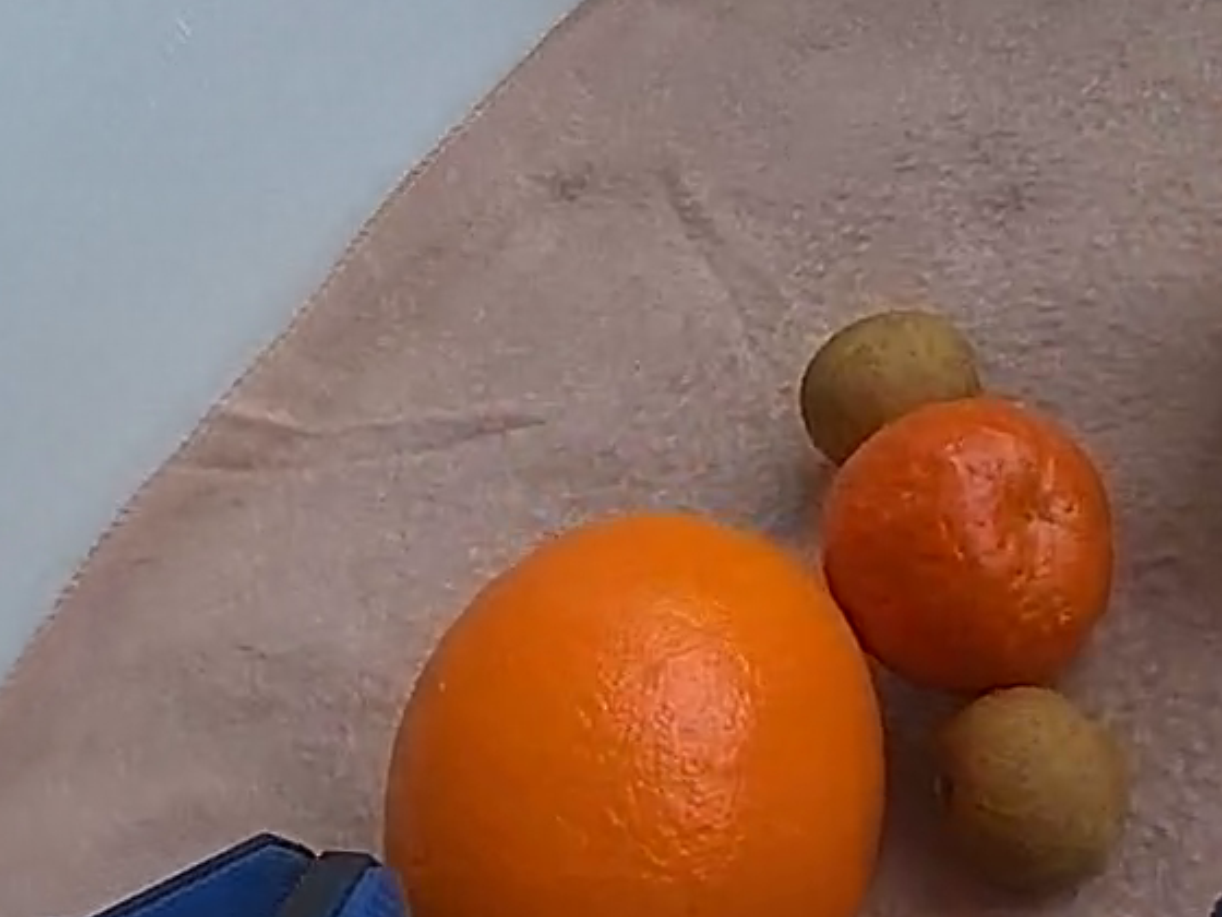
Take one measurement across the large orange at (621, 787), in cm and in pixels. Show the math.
Physical span ~ 6.0 cm
Edge pixels: (415, 684), (856, 905)
Span in pixels = sqrt((856 - 415)**2 + (905 - 684)**2) = 493 px
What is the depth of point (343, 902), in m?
0.101
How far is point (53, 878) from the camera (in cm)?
24.6
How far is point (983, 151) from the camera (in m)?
0.253
